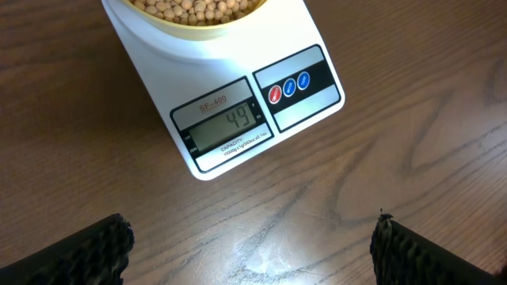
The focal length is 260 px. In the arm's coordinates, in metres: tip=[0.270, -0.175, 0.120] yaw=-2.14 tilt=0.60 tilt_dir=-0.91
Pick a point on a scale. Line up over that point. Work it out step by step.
Scale: at (243, 87)
Where the gripper would land: (221, 197)
Error right in the picture ≈ 0.013 m
Error up in the picture ≈ 0.089 m
Picture right, in the arm's axes = (cos(yaw), sin(yaw)) = (cos(-2.14), sin(-2.14)) = (-0.539, -0.842)
Picture up, in the arm's axes = (-sin(yaw), cos(yaw)) = (0.842, -0.539)
Move = error right * picture right + error up * picture up = 0.013 * (-0.539, -0.842) + 0.089 * (0.842, -0.539) = (0.068, -0.059) m
New position = tip + move = (0.270, -0.175) + (0.068, -0.059) = (0.338, -0.234) m
Distance to move = sqrt(0.068^2 + (-0.059)^2) = 0.090 m
Lined up before moving (within 0.02 m)? 0.090 >= 0.02, so no
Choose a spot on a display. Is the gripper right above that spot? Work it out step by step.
Display: at (219, 129)
Where the gripper would land: (221, 197)
Error right in the picture ≈ -0.005 m
Error up in the picture ≈ 0.055 m
Picture right, in the arm's axes = (cos(yaw), sin(yaw)) = (cos(-2.14), sin(-2.14)) = (-0.539, -0.842)
Picture up, in the arm's axes = (-sin(yaw), cos(yaw)) = (0.842, -0.539)
Move = error right * picture right + error up * picture up = -0.005 * (-0.539, -0.842) + 0.055 * (0.842, -0.539) = (0.049, -0.025) m
New position = tip + move = (0.270, -0.175) + (0.049, -0.025) = (0.319, -0.200) m
Distance to move = sqrt(0.049^2 + (-0.025)^2) = 0.055 m
Lined up (within 0.02 m)? 0.055 >= 0.02, so no
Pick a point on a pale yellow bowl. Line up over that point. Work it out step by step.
Pale yellow bowl: at (192, 32)
Where the gripper would land: (221, 197)
Error right in the picture ≈ -0.027 m
Error up in the picture ≈ 0.111 m
Picture right, in the arm's axes = (cos(yaw), sin(yaw)) = (cos(-2.14), sin(-2.14)) = (-0.539, -0.842)
Picture up, in the arm's axes = (-sin(yaw), cos(yaw)) = (0.842, -0.539)
Move = error right * picture right + error up * picture up = -0.027 * (-0.539, -0.842) + 0.111 * (0.842, -0.539) = (0.108, -0.037) m
New position = tip + move = (0.270, -0.175) + (0.108, -0.037) = (0.378, -0.212) m
Distance to move = sqrt(0.108^2 + (-0.037)^2) = 0.114 m
Lined up before moving (within 0.02 m)? 0.114 >= 0.02, so no
